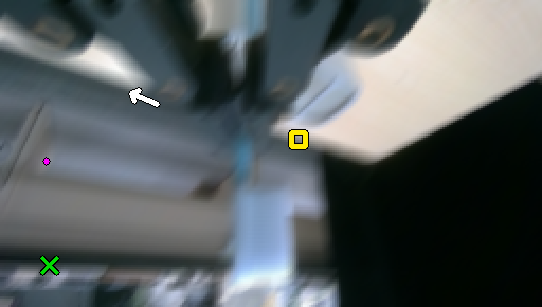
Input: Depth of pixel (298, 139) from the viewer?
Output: 1.77 metres.
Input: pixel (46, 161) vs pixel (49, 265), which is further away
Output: Pixel (46, 161).
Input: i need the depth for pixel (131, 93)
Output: 1.39 metres.
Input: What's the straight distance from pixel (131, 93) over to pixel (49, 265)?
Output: 0.87 metres.
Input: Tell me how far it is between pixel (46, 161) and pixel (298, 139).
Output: 1.61 metres.
